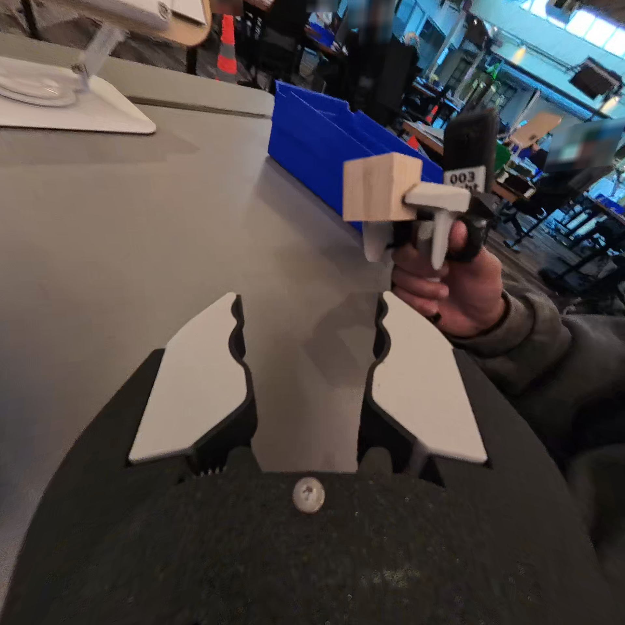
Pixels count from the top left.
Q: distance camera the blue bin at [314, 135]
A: 394 millimeters
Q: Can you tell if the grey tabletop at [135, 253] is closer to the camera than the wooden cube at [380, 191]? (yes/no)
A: no
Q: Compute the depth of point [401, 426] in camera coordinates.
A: 65 millimeters
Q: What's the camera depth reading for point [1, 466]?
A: 125 millimeters
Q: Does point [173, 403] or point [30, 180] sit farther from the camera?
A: point [30, 180]
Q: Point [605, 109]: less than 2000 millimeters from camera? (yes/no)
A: no
